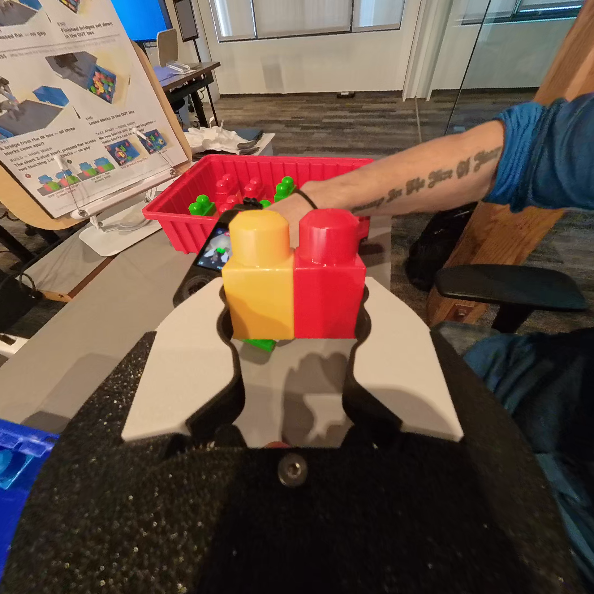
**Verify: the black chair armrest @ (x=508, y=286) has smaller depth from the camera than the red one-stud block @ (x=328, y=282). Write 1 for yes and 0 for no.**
0

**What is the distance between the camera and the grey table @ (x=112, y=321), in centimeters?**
43.3

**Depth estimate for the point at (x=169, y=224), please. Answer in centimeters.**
48.2

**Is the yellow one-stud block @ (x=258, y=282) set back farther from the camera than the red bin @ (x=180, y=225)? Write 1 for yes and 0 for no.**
0

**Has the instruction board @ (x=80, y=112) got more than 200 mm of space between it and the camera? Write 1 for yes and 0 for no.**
1

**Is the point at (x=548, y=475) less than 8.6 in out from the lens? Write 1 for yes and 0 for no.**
0

